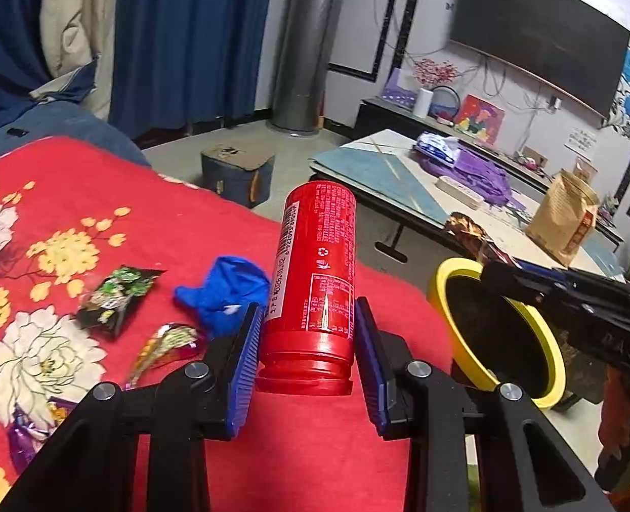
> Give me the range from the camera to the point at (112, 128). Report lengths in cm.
About 79.0 centimeters.
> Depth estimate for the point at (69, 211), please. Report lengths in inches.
10.7 inches or so.
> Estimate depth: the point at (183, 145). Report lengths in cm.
Around 179.2 centimeters.
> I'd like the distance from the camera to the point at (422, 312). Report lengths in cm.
It's about 28.8 centimeters away.
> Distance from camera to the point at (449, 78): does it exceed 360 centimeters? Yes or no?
no
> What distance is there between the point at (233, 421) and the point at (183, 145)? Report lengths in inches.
approx 80.8 inches
